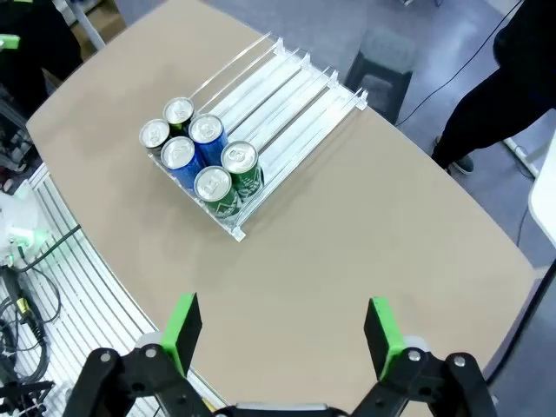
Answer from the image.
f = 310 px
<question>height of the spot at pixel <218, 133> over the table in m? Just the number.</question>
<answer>0.138</answer>
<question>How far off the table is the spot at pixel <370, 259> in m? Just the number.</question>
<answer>0.000</answer>
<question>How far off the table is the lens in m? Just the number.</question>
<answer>0.535</answer>
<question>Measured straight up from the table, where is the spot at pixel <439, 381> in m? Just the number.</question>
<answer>0.436</answer>
